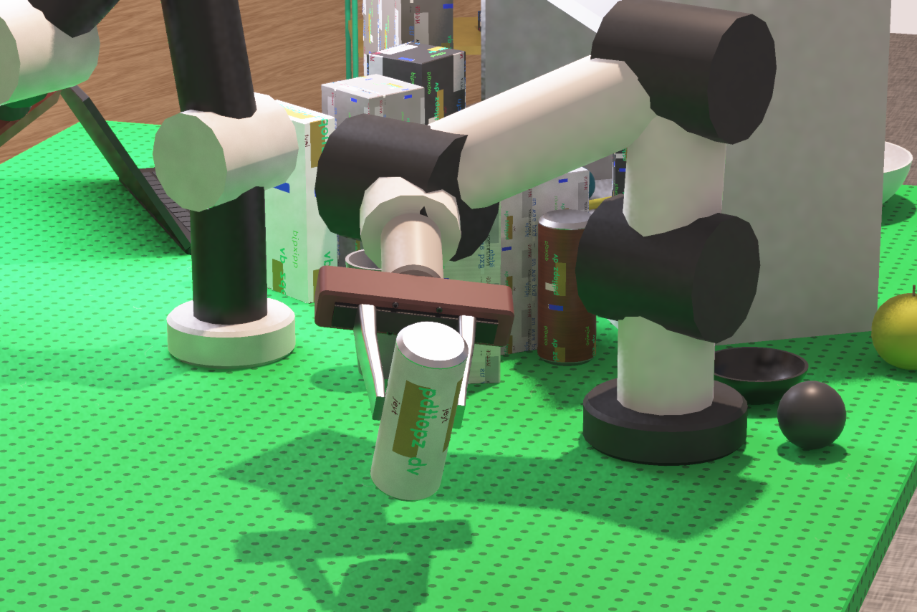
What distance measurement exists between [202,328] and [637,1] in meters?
0.523

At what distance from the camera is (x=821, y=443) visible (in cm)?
229.3

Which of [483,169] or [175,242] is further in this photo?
[175,242]

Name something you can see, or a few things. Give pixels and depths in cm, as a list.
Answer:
- can (559, 293): 249.1 cm
- ball (812, 415): 228.1 cm

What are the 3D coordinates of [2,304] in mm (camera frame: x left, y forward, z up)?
(440, 2692, 1)

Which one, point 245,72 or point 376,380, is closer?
point 376,380

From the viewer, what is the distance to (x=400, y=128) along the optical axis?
226.3cm

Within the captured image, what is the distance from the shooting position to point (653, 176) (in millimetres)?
2241

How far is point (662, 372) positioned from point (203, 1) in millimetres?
532

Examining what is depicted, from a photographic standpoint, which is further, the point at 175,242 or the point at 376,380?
the point at 175,242

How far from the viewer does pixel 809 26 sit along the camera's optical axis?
8.200 feet

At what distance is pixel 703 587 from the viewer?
204.5cm

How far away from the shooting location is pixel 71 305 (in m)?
2.689

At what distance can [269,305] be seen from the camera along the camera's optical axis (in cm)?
257.3

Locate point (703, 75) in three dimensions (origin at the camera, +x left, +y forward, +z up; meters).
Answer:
(-0.192, 2.185, 0.180)

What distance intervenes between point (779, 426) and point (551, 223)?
0.304m

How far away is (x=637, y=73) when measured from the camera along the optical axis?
87.44 inches

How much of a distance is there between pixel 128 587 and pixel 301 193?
2.281 ft
